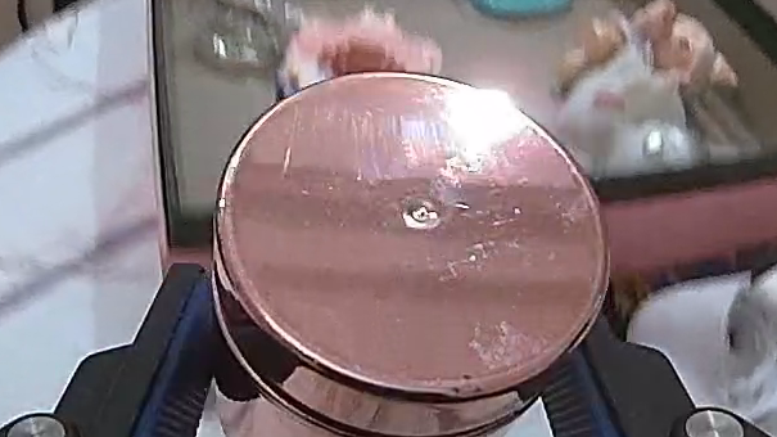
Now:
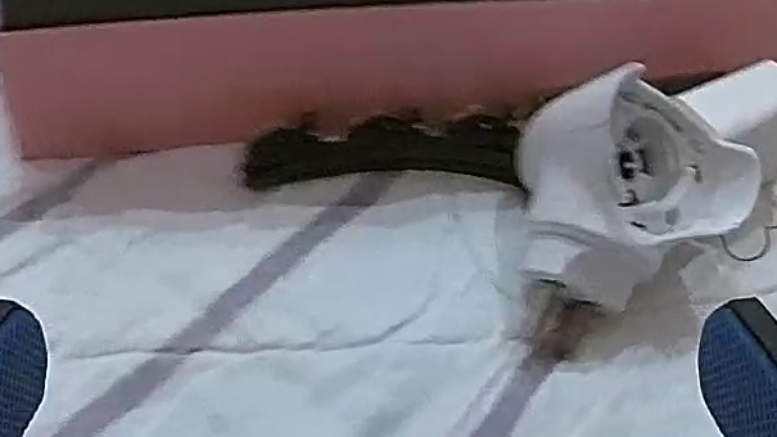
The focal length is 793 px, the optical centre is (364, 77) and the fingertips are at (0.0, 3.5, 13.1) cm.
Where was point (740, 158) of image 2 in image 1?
out of view
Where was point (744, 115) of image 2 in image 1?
out of view
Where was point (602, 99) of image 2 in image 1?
[721, 307]
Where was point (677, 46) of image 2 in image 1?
[754, 223]
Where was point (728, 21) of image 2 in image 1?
out of view
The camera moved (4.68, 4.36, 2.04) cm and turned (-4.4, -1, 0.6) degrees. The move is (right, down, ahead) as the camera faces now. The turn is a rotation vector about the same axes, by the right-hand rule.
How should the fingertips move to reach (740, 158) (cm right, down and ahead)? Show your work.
Same point in image 1: out of view, so can't triangulate
Estimated depth ≈ 19.3 cm
Right of the camera ≈ 10.0 cm
Down from the camera ≈ 2.1 cm
Offset = (right, down, depth) - fingertips = (10.0, 2.1, 19.3) - (0.0, 3.5, 13.1) = (10.0, -1.4, 6.2) cm
Is that point where the fingertips would close? no
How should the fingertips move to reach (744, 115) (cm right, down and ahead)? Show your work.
Same point in image 1: out of view, so can't triangulate
Estimated depth ≈ 21.4 cm
Right of the camera ≈ 11.2 cm
Down from the camera ≈ 1.1 cm
Offset = (right, down, depth) - fingertips = (11.2, 1.1, 21.4) - (0.0, 3.5, 13.1) = (11.2, -2.4, 8.3) cm
Is that point where the fingertips would close? no
